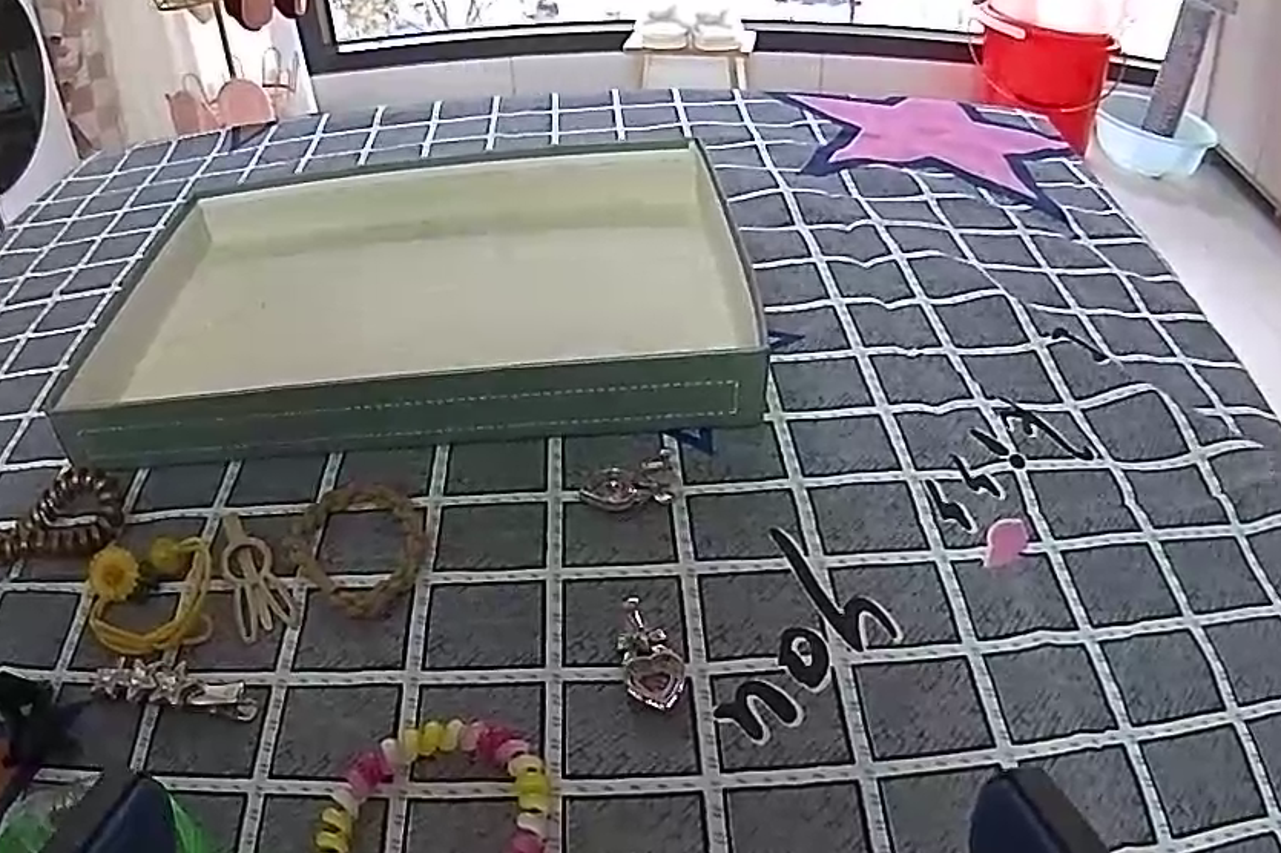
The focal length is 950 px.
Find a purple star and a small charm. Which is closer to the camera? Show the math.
Purple star: pixel (990, 144), depth: about 55.2 cm
Small charm: pixel (657, 678), depth: about 27.1 cm
Compare the depths: 27.1 < 55.2
Closer: small charm
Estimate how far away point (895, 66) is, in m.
1.948
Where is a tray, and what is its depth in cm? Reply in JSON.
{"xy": [537, 290], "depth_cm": 43.1}
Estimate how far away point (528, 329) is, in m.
0.407
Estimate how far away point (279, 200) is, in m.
0.492
